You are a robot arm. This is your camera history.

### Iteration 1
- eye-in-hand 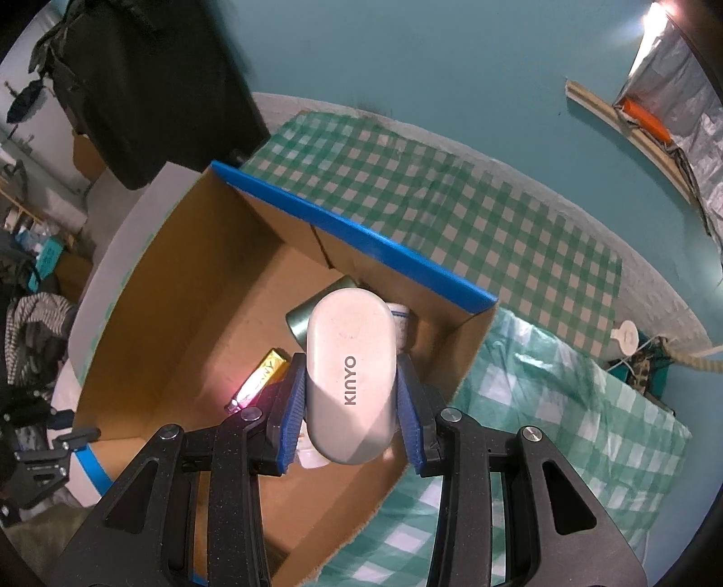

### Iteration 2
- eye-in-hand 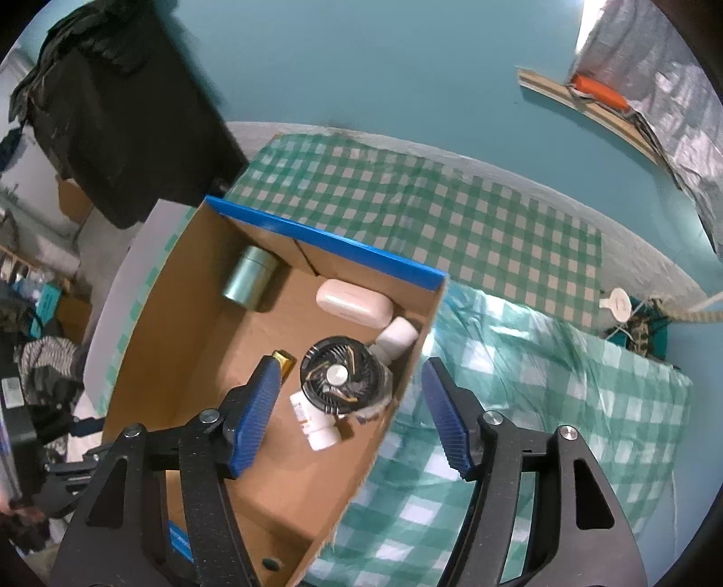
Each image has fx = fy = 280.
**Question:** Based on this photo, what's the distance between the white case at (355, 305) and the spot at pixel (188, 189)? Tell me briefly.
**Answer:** 1.02 meters

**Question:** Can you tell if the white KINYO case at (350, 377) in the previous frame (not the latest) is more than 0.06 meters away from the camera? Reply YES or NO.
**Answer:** YES

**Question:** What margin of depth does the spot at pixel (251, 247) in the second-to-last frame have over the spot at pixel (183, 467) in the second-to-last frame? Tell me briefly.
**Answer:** Something like 0.22 meters.

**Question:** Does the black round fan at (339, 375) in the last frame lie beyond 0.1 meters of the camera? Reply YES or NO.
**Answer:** YES

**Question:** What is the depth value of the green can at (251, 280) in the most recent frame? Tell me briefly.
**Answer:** 0.28 meters or so.

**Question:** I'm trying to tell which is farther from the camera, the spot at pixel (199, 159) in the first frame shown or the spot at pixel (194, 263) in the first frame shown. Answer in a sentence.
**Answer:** The spot at pixel (199, 159) in the first frame shown is more distant.

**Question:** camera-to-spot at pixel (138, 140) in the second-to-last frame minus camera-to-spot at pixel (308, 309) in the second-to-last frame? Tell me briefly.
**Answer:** Roughly 0.40 meters farther from the camera.

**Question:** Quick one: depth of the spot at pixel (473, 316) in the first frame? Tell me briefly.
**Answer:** Approximately 0.15 meters.

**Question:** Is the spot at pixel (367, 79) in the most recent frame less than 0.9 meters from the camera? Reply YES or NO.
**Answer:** YES

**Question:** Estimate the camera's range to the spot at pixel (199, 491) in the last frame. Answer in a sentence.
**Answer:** Its depth is about 0.05 meters.

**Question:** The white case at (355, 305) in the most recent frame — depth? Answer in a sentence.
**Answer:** The white case at (355, 305) in the most recent frame sits about 0.25 meters away.

